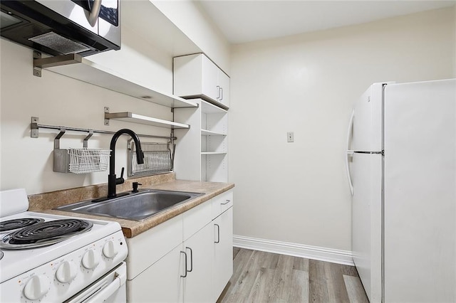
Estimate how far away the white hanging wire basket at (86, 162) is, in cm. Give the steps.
Edge pixels: (68, 161), (109, 160)
Real span ~ 22.0 cm
Span in the image = sqrt((109 - 68)**2 + (161 - 160)**2) = 41 px
Focal length ~ 230 px
Depth = focal length * real span / span in the image = 230 * 22.0 / 41 = 123.4 cm
